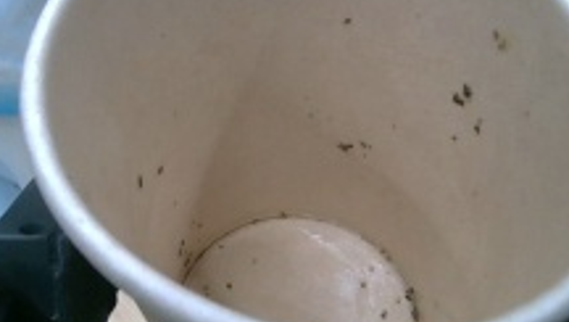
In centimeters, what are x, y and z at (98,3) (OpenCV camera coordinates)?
(-2.5, -2.1, 7.5)

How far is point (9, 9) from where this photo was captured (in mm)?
248

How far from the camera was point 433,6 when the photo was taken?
9.0cm

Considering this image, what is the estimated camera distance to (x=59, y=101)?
6.7 centimetres

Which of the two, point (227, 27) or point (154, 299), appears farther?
point (227, 27)

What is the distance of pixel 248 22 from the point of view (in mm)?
99

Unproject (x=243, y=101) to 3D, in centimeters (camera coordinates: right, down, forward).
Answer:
(-0.9, -1.2, 11.7)

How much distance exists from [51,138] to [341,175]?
0.285 feet

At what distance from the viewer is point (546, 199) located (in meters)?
0.077

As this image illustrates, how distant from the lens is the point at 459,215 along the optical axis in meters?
0.101

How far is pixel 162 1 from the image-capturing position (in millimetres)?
86

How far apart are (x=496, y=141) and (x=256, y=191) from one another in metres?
0.072

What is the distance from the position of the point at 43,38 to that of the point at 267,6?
4.3cm

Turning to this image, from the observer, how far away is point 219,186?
13.8 cm

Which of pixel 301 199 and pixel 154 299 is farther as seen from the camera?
pixel 301 199

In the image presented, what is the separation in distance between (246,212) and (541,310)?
108mm

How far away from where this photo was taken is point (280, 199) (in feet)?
0.500

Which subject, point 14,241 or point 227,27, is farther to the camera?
point 227,27

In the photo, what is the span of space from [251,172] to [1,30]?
0.180 m

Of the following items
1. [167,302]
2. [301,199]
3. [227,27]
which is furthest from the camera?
[301,199]

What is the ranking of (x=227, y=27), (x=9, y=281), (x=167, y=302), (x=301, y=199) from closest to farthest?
(x=167, y=302)
(x=9, y=281)
(x=227, y=27)
(x=301, y=199)

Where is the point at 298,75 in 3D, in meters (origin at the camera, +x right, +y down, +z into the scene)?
(0.003, -0.017, 0.113)

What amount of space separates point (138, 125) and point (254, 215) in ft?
0.230
